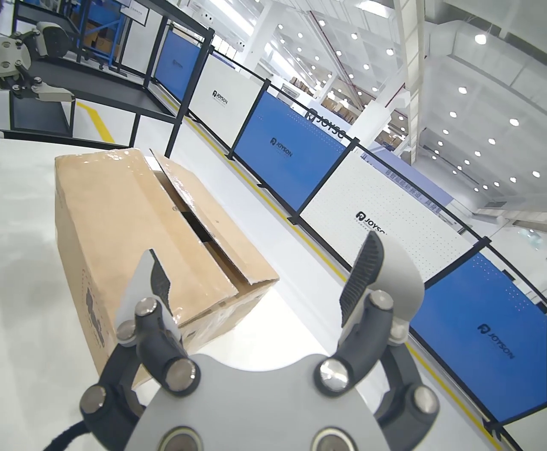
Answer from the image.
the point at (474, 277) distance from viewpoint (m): 1.70
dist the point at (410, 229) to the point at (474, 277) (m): 0.64
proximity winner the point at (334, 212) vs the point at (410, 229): point at (410, 229)
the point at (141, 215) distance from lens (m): 0.27
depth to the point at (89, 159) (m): 0.29
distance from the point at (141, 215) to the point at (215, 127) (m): 3.42
